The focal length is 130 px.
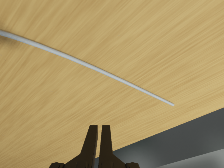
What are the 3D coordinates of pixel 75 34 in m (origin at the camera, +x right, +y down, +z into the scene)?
(-0.052, -0.070, 0.179)

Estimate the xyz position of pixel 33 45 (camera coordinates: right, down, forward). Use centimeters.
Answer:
(-11.0, -5.3, 17.8)

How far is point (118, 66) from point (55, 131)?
0.277 meters

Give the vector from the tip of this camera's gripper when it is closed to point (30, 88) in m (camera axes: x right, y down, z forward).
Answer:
(-0.143, -0.033, 0.130)

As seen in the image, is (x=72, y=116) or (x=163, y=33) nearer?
(x=163, y=33)

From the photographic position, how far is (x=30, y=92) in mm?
250

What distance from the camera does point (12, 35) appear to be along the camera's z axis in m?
0.167

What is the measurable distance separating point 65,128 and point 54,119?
0.168ft

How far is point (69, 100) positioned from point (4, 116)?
162mm

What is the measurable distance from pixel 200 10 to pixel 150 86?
14.7 cm

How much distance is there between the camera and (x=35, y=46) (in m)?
0.179

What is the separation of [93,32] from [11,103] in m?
0.231

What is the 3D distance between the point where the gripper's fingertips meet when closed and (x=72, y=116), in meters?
0.229

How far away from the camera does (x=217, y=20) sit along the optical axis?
184 mm

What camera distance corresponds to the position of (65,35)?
17.9 centimetres

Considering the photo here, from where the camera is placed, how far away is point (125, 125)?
37.7 centimetres

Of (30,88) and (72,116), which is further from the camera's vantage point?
(72,116)

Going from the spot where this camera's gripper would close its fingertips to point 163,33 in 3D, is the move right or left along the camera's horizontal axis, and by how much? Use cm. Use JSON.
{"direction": "right", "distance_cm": 8.6}

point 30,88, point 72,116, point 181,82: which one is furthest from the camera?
point 72,116

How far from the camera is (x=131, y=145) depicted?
2577mm

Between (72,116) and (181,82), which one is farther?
(72,116)

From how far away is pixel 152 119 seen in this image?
367mm

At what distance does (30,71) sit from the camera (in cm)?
21.5

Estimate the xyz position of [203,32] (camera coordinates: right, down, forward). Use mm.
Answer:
(140, -78, 195)

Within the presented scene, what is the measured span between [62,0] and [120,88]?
0.566ft

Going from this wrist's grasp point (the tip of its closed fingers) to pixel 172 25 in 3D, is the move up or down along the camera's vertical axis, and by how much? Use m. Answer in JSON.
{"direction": "up", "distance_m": 0.125}

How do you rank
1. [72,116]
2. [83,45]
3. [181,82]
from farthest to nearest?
1. [72,116]
2. [181,82]
3. [83,45]
